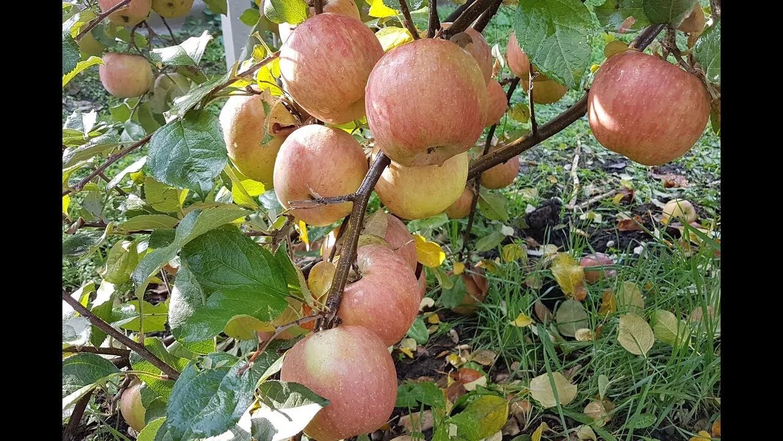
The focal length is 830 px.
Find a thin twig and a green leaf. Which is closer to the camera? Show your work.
Thin twig: pixel (120, 337), depth ~ 59.0 cm
Green leaf: pixel (185, 236), depth ~ 47.5 cm
Compare the depths: 47.5 < 59.0
Closer: green leaf
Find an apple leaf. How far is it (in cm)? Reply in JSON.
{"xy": [189, 151], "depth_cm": 51.7}
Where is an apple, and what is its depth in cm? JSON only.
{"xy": [427, 103], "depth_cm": 47.3}
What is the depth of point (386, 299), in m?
0.50
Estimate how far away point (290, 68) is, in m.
0.53
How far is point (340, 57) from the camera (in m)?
0.52
